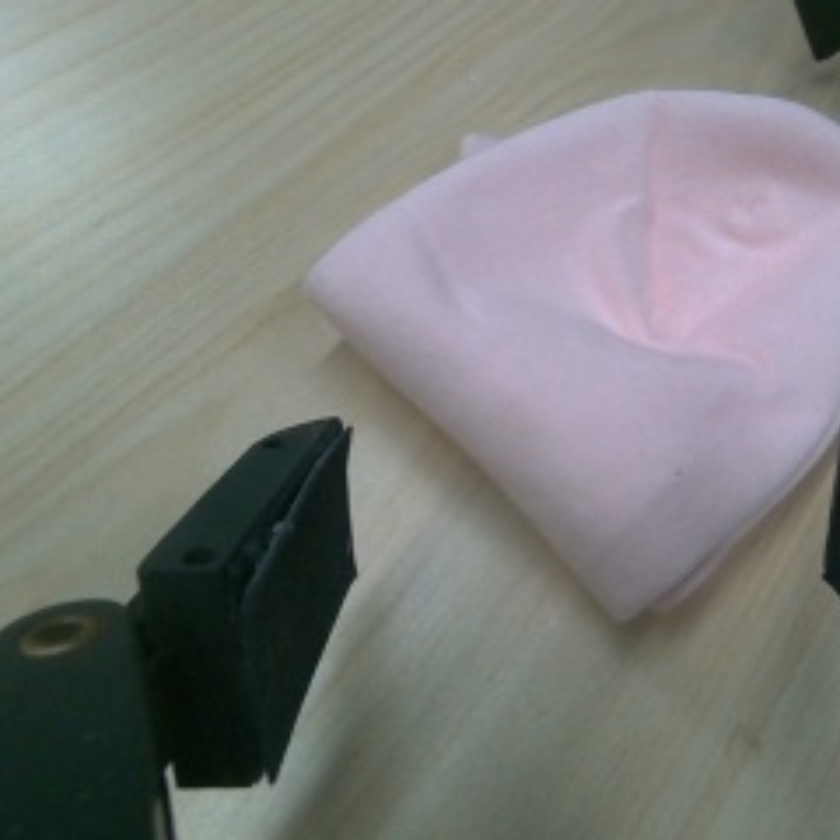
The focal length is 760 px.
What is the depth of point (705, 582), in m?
0.13
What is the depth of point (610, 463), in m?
0.11
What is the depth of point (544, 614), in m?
0.13
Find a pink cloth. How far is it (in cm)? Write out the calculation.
Pixel: (624, 299)
Edges: (508, 142), (813, 460)
Size in pixels = √((813 − 508)² + (460 − 142)²) = 441 px
Real size ≈ 7.7 cm
Distance = focal length × real size / size in pixels = 760 × 7.7 / 441 = 13.3 cm
